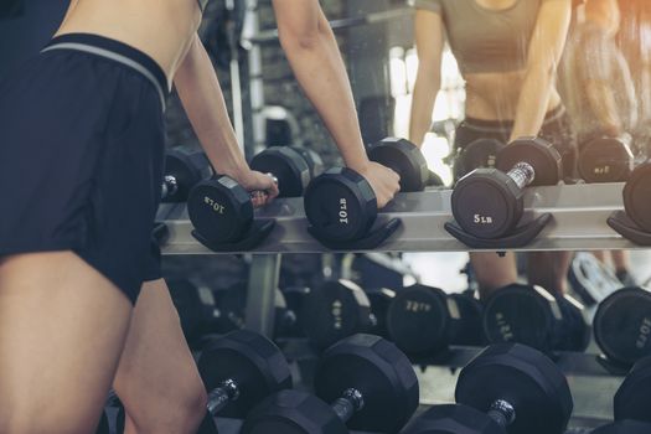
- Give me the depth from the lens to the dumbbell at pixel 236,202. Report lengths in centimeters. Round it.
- ~200cm.
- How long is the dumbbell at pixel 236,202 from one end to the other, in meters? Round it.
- ~0.22m.
